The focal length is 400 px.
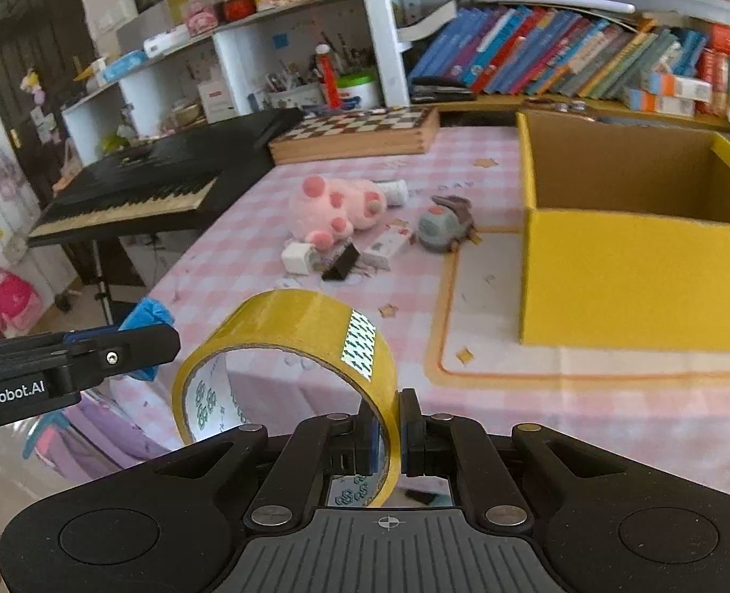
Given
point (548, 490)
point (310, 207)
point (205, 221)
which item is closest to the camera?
point (548, 490)

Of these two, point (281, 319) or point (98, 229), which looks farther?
point (98, 229)

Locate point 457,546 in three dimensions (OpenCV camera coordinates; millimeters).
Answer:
(13, 36, 48)

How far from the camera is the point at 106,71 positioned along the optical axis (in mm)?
909

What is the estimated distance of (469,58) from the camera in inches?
26.85

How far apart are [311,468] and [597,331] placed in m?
0.260

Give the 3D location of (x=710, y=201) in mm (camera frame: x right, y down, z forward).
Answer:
(384, -109, 314)

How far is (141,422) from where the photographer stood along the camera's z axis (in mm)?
490

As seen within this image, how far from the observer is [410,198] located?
0.507 metres

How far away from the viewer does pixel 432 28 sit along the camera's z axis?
0.628 m

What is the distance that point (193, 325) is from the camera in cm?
39.8

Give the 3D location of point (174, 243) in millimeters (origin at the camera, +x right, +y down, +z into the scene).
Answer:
(-645, -179, 1241)

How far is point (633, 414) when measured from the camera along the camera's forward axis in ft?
0.728

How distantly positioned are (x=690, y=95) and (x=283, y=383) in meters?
0.846

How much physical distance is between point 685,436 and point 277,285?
1.337ft

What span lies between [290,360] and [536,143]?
1.080 feet

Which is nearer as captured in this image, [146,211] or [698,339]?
[698,339]

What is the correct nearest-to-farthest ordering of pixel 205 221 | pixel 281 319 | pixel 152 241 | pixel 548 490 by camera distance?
pixel 548 490 < pixel 281 319 < pixel 205 221 < pixel 152 241

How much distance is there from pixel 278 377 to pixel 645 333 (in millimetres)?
293

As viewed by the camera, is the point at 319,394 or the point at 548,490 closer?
the point at 548,490

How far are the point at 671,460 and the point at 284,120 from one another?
85.0 centimetres

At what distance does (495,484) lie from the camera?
0.202 feet

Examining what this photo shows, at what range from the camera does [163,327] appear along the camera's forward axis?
0.168 m
